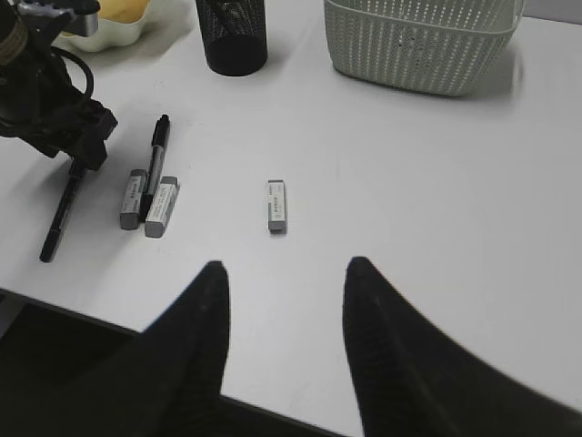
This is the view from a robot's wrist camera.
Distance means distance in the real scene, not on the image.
The distance from the spot at pixel (x=195, y=217) to the spot at pixel (x=502, y=25) is 366 mm.
Of the spot at pixel (x=266, y=109) and the spot at pixel (x=556, y=259), the one with the larger depth is the spot at pixel (x=266, y=109).
distance from the spot at pixel (x=266, y=109) to the spot at pixel (x=338, y=286) is roughly 218 mm
Taking depth into account, the spot at pixel (x=225, y=410) and the spot at pixel (x=556, y=259) are 283 mm apart.
